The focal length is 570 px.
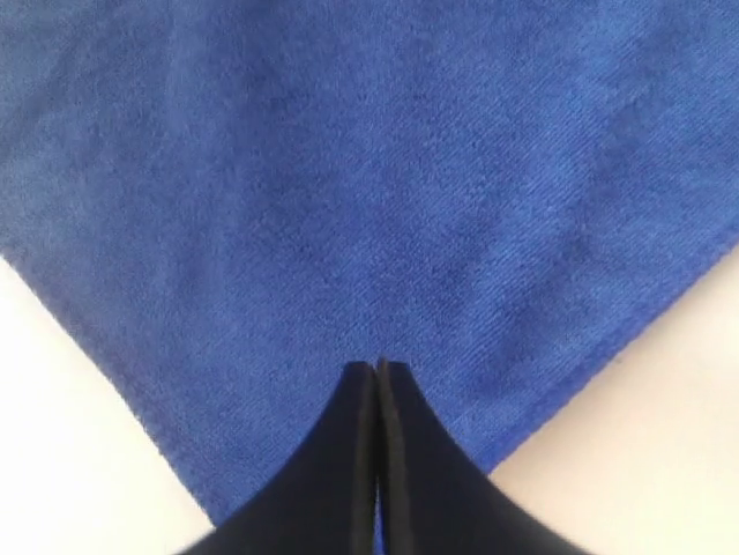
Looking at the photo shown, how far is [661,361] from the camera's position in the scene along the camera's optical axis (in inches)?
6.25

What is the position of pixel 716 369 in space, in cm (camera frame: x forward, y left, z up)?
(15.7, -9.6, -3.2)

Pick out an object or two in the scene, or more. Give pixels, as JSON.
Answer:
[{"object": "towel", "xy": [370, 172]}]

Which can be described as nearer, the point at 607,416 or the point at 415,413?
the point at 415,413

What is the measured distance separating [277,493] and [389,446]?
0.019 meters

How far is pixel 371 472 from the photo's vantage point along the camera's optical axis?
0.272ft

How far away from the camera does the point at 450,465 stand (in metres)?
0.078

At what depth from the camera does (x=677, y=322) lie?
0.521ft

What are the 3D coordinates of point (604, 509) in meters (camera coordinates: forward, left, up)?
(0.160, -0.066, -0.072)

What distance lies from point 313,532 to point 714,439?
14.1cm

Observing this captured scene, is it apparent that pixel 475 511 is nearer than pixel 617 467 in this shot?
Yes

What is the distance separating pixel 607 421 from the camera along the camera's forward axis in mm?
160

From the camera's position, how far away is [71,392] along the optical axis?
169 mm

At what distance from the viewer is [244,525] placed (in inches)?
2.54

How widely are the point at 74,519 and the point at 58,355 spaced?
48 millimetres

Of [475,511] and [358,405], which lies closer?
[475,511]

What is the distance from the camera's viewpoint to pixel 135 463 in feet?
0.551
